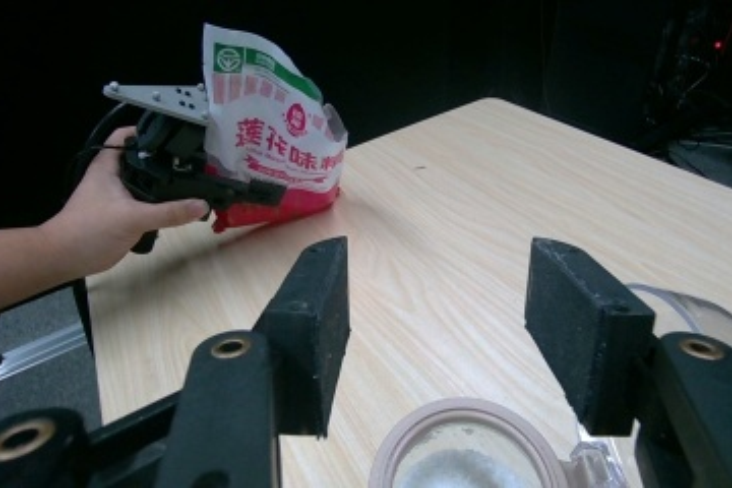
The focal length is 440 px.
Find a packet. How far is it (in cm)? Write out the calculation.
Pixel: (275, 133)
Edge pixels: (207, 128), (341, 125)
Size in the image = sqrt((341 - 207)^2 + (128 - 125)^2) = 134 px
True size: about 11.9 cm
Distance = focal length * true size / size in the image = 440 * 11.9 / 134 = 39.1 cm
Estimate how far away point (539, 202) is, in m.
0.472
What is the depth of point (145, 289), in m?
0.424
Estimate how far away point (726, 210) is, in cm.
43.5
